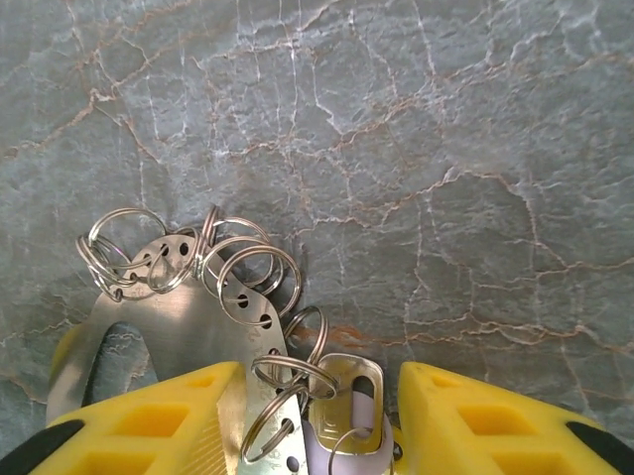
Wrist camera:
<question>At what distance from the camera does the spot at pixel (x=42, y=276) appear? Roughly is fine.</question>
<answer>~7 inches</answer>
<question>Is the spot at pixel (x=23, y=110) more remote from the camera than the spot at pixel (x=107, y=36)? Answer yes or no.</question>
<answer>Yes</answer>
<question>Which one's nearer, the spot at pixel (x=206, y=364) or the spot at pixel (x=440, y=288)?</question>
<answer>The spot at pixel (x=440, y=288)</answer>
<question>How far does the spot at pixel (x=218, y=94) sit from the spot at pixel (x=478, y=139)? Roughly is fine.</question>
<answer>~3 inches</answer>
<question>From where the camera is, is the spot at pixel (x=478, y=139) the more distant one compared to the spot at pixel (x=218, y=94)? Answer yes or no.</question>
<answer>No</answer>
